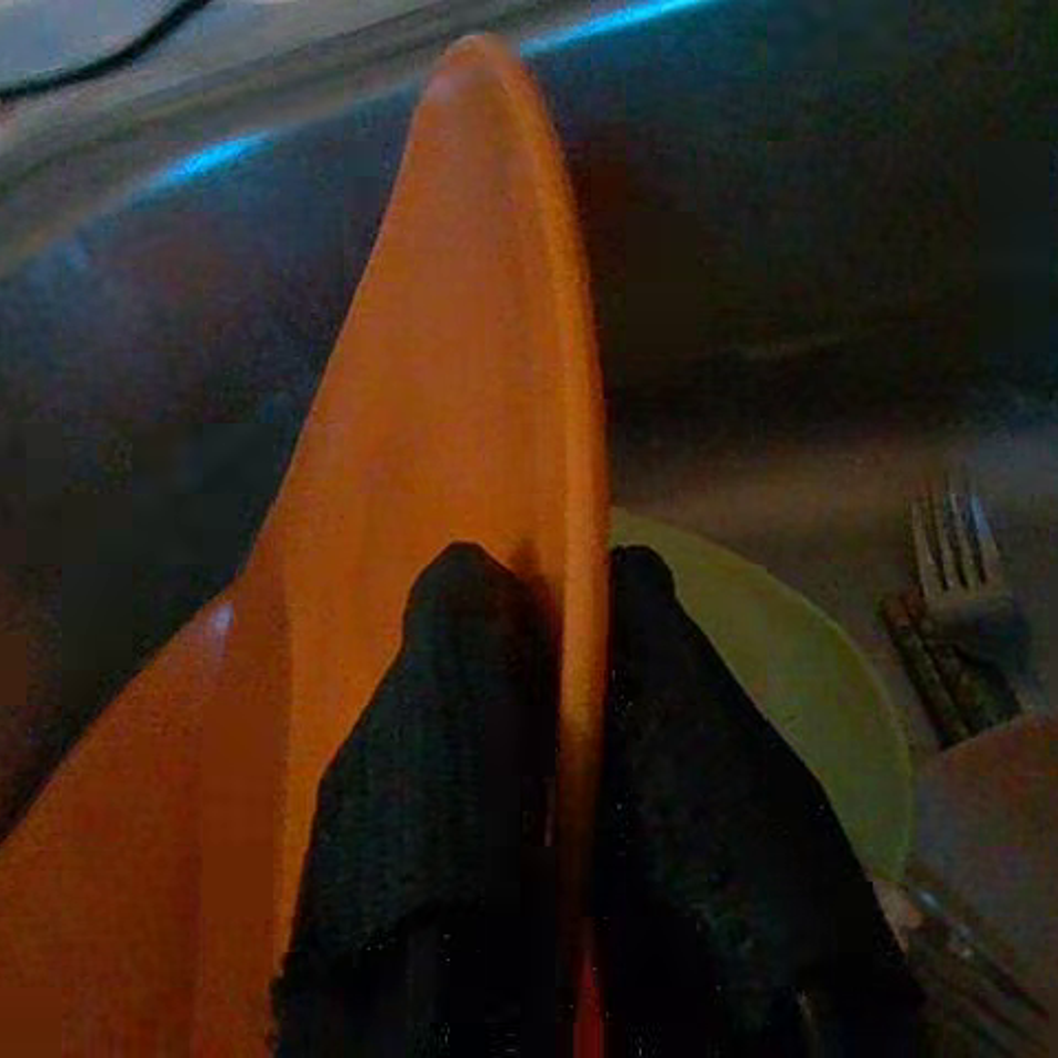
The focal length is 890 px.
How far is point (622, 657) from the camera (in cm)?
7.1
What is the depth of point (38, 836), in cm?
25.0
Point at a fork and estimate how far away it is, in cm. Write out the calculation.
Location: (973, 605)
Edges: (931, 619), (1011, 588)
Span in pixels = sqrt((1011 - 931)^2 + (619 - 588)^2) = 86 px
Actual span ≈ 2.6 cm
Depth = focal length * actual span / span in pixels = 890 * 2.6 / 86 = 26.9 cm
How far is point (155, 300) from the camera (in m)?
0.28
